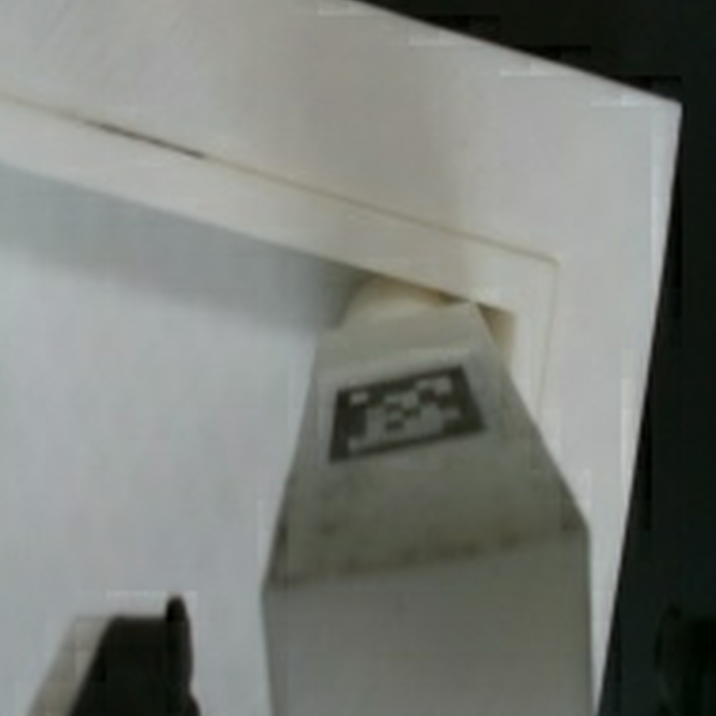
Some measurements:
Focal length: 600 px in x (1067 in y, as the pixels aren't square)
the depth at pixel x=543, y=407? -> about 4.7 inches
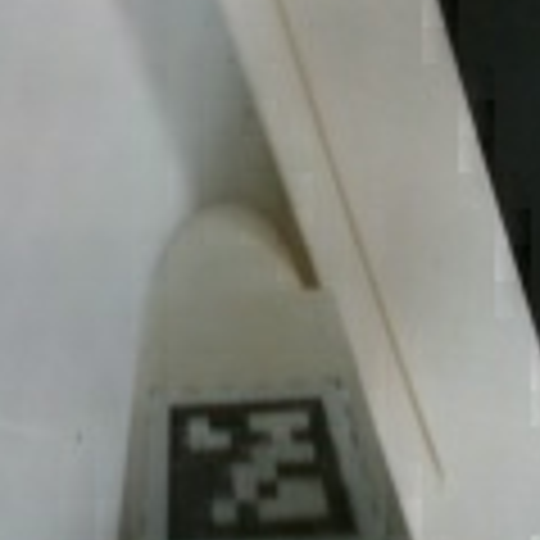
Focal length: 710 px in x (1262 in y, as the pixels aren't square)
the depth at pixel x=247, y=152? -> about 5.4 inches
